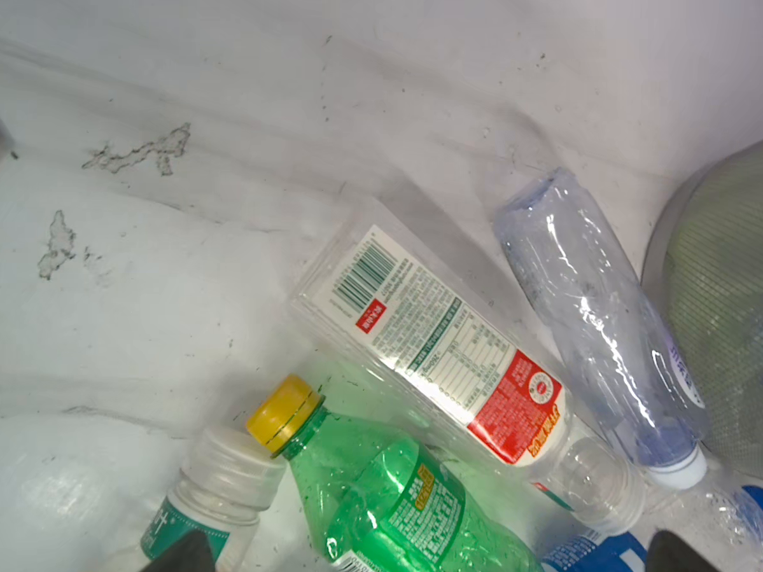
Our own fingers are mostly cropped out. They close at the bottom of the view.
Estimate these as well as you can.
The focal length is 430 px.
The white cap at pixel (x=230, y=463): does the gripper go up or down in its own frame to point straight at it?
down
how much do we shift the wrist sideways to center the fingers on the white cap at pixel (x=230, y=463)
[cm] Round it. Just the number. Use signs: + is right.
-8
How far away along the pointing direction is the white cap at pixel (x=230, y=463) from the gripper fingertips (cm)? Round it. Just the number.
7
